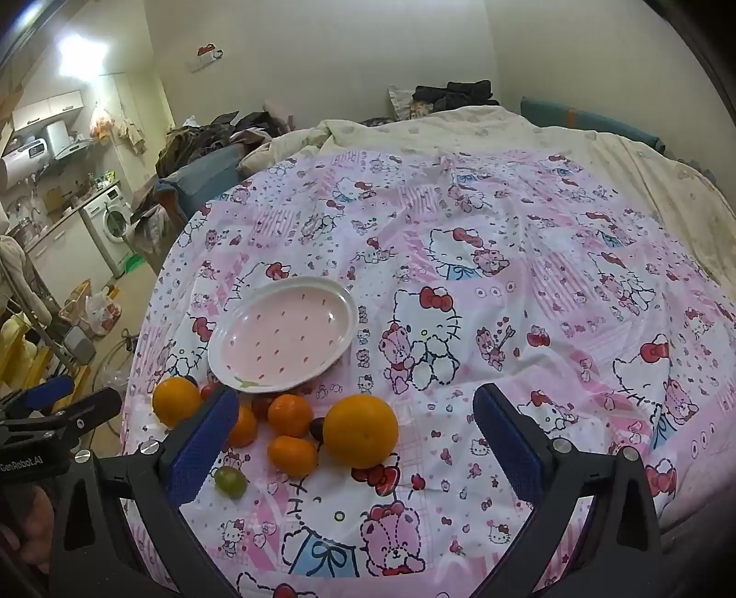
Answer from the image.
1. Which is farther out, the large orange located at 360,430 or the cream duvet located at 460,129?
In this photo, of the large orange located at 360,430 and the cream duvet located at 460,129, the more distant one is the cream duvet.
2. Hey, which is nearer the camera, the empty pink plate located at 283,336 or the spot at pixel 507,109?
Looking at the empty pink plate located at 283,336 and the spot at pixel 507,109, what sits nearer the lens is the empty pink plate located at 283,336.
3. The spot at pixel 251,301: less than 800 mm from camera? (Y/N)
Y
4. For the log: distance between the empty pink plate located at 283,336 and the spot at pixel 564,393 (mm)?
The 3D distance between the empty pink plate located at 283,336 and the spot at pixel 564,393 comes to 336 mm.
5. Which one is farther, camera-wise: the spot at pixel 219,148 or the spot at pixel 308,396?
Of the pair the spot at pixel 219,148 and the spot at pixel 308,396, the one farther out is the spot at pixel 219,148.
